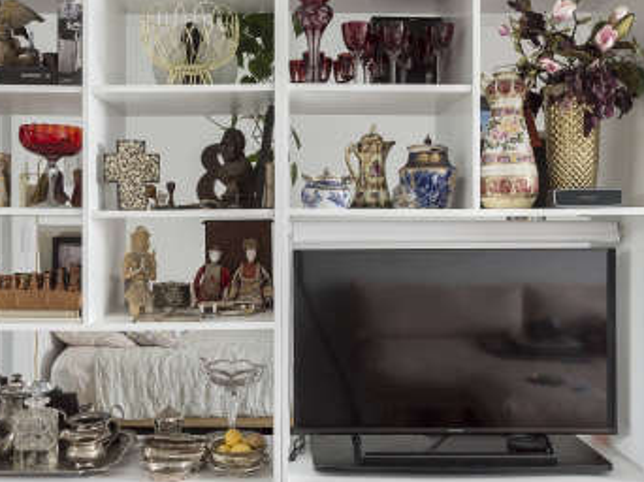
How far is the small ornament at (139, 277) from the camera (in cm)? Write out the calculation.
Endpoints: (140, 224), (139, 317)
Physical span ≈ 26.7 cm
Span in the image = √((140 - 139)² + (317 - 224)²) = 93 px
Focal length ≈ 800 px
Depth = focal length · physical span / span in the image = 800 · 26.7 / 93 = 229.7 cm
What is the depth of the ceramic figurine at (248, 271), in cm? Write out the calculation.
Endpoints: (249, 238), (249, 311)
Physical span ≈ 21.6 cm
Span in the image = 311 - 238 = 73 px
Depth = focal length · physical span / span in the image = 800 · 21.6 / 73 = 236.7 cm
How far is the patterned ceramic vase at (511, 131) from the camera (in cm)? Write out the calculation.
Endpoints: (509, 68), (509, 209)
Physical span ≈ 39.2 cm
Span in the image = 209 - 68 = 141 px
Depth = focal length · physical span / span in the image = 800 · 39.2 / 141 = 222.4 cm
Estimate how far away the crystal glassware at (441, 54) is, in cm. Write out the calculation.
Endpoints: (443, 18), (438, 84)
Physical span ≈ 19.1 cm
Span in the image = √((443 - 438)² + (84 - 18)²) = 66 px
Depth = focal length · physical span / span in the image = 800 · 19.1 / 66 = 231.5 cm
